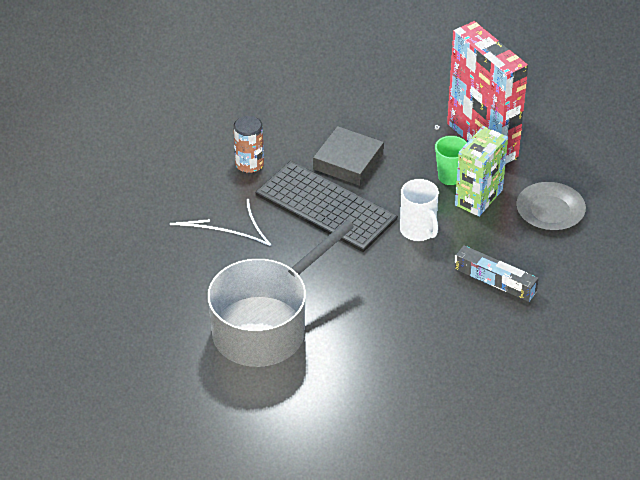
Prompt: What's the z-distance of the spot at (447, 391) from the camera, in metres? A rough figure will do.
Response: 3.5 metres

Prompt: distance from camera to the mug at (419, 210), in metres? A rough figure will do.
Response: 3.7 metres

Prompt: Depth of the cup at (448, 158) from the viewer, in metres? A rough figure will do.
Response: 3.8 metres

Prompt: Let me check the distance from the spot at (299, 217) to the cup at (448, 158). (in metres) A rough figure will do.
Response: 0.4 metres

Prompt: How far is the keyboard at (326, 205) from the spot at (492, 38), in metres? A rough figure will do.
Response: 0.5 metres

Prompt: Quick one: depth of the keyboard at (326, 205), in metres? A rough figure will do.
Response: 3.8 metres

